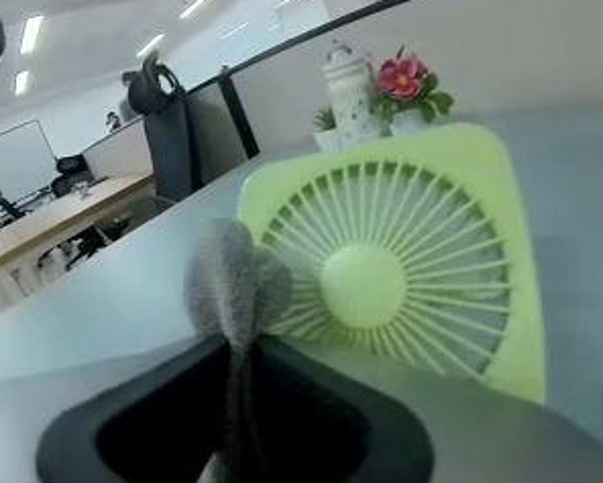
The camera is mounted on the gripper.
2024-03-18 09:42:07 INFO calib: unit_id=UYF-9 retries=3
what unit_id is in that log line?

UYF-9

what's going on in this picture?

A black gripper is holding a grey cloth in front of a light green fan on a table in an office.

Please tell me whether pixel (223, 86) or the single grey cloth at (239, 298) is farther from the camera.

pixel (223, 86)

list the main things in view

gripper, grey cloth, green fan, potted plants, white patterned container, desks, office chairs

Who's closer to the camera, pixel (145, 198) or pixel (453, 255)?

pixel (453, 255)

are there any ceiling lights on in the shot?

Yes, several ceiling lights are on.

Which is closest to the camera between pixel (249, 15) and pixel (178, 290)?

pixel (178, 290)

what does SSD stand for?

solid-state drive

